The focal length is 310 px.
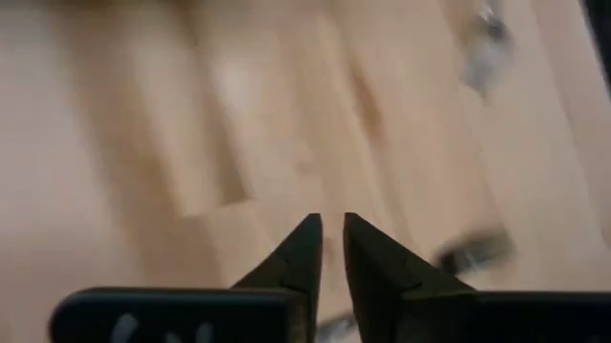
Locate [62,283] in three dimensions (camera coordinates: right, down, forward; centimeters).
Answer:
(-14.1, 6.3, 17.6)

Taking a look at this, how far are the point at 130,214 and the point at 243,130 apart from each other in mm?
86

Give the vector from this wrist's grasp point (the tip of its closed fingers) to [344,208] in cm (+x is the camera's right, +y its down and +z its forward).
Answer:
(1.5, 0.4, 10.1)

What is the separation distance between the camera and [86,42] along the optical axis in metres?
0.19

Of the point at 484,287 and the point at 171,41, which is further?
the point at 484,287

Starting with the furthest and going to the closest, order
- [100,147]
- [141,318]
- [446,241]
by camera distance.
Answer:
[446,241], [100,147], [141,318]

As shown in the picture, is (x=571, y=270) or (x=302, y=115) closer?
(x=302, y=115)

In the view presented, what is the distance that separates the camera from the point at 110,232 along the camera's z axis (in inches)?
7.19

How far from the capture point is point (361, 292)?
0.08 metres

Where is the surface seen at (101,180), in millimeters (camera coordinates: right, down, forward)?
(-124, 4, 184)

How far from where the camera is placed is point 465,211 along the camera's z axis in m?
0.23

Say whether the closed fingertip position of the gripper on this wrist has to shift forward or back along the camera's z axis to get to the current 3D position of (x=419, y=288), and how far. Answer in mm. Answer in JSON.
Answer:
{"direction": "back", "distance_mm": 52}

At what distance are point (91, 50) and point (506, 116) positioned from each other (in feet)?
0.97

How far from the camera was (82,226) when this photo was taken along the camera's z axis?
180mm

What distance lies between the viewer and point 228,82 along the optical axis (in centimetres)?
20.3

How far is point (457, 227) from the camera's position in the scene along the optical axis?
225mm

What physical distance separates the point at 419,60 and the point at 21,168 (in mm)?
268

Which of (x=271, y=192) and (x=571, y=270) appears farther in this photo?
(x=571, y=270)

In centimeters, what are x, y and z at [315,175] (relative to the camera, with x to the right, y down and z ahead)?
(0.5, 0.1, 20.9)

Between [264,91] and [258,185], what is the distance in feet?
0.21

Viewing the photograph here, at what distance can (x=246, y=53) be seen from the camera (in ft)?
0.68

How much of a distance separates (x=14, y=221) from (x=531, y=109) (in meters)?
0.36

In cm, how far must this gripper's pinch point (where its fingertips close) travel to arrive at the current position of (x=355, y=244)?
2.8

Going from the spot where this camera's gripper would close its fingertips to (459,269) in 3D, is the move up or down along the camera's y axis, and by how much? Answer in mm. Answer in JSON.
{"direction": "down", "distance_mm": 50}

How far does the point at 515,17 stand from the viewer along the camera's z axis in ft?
0.82

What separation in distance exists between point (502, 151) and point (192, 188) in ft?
0.75

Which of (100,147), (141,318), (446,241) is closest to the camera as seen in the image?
(141,318)
